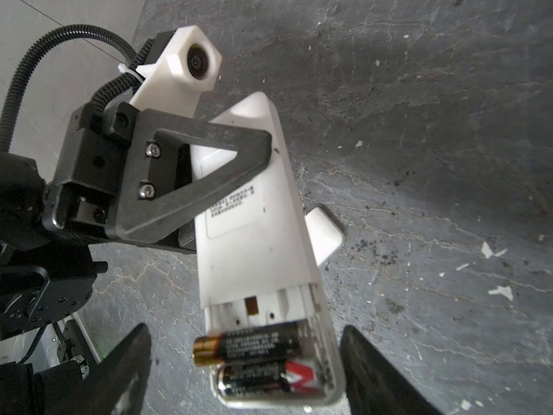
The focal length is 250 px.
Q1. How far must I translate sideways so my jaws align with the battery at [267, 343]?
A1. Roughly 0.9 cm to the right.

